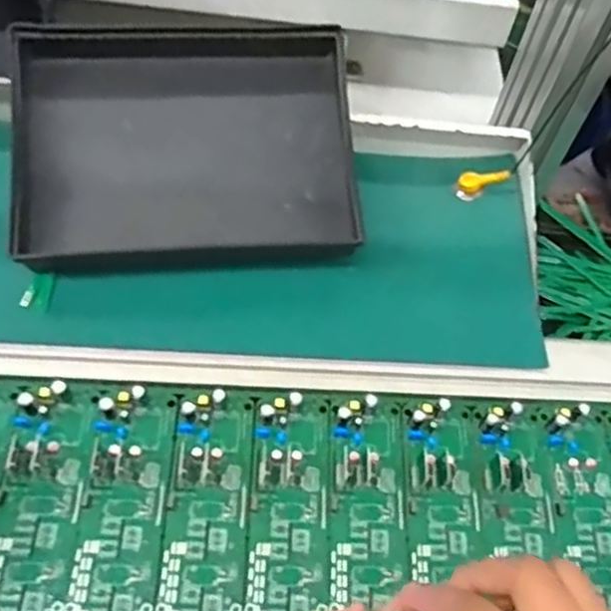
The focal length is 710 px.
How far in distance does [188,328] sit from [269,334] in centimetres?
5.7

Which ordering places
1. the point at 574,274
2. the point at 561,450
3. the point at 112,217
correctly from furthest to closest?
the point at 574,274 → the point at 112,217 → the point at 561,450

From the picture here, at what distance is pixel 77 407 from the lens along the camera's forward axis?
1.480 feet

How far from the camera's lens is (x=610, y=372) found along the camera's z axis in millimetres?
487

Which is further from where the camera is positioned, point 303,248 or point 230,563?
point 303,248

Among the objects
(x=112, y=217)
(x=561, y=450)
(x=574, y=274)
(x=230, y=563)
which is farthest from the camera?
(x=574, y=274)

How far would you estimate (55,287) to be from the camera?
0.482 metres

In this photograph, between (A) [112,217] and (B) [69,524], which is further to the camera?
(A) [112,217]

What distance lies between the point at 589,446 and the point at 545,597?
0.716 ft

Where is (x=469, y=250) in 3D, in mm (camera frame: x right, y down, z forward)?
(124, -41, 526)

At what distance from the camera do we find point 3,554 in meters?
0.401

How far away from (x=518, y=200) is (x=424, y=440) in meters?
0.218

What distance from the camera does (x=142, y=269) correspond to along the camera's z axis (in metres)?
0.497

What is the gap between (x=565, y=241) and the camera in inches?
26.31

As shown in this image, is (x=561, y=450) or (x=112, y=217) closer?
(x=561, y=450)

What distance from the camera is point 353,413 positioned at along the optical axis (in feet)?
1.474

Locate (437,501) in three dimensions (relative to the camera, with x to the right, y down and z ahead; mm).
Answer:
(82, 123, 433)

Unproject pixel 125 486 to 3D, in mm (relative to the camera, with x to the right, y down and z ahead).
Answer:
(-108, 109, 427)

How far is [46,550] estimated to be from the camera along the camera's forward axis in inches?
15.93

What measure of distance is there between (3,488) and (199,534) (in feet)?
0.381

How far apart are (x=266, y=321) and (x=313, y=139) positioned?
14.2 cm

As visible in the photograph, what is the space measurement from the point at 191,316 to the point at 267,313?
0.175ft

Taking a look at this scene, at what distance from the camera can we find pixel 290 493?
431mm
